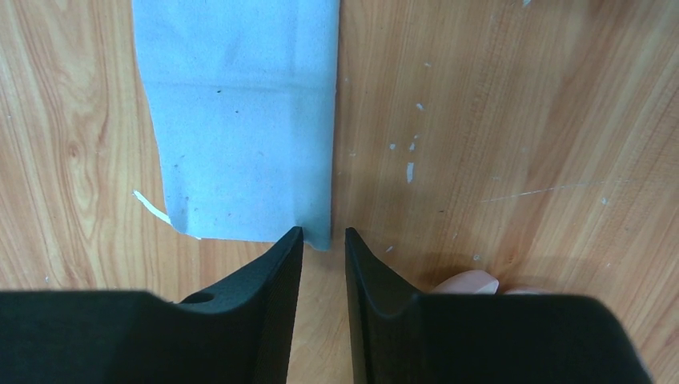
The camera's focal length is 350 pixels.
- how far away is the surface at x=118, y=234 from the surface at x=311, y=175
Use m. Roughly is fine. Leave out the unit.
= 0.09
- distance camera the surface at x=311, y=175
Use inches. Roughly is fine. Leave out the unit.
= 5
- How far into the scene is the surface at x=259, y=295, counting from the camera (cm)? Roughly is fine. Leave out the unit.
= 8
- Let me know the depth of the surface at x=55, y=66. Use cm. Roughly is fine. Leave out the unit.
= 12
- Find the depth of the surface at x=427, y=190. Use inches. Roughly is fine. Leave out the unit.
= 6
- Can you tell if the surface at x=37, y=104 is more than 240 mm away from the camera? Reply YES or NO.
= NO
